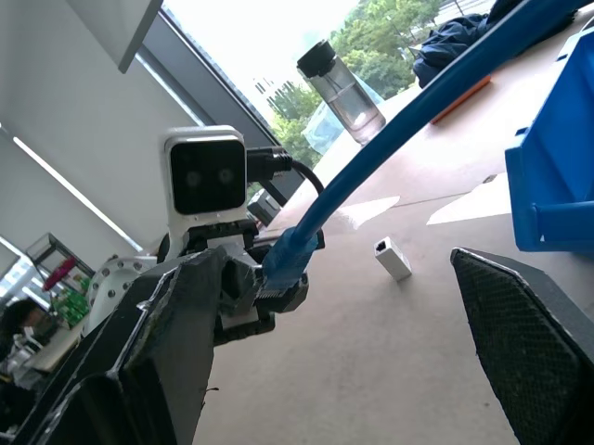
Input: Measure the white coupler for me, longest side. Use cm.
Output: 4.0
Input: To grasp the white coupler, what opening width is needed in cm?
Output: 1.9
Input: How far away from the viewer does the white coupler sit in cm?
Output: 31.0
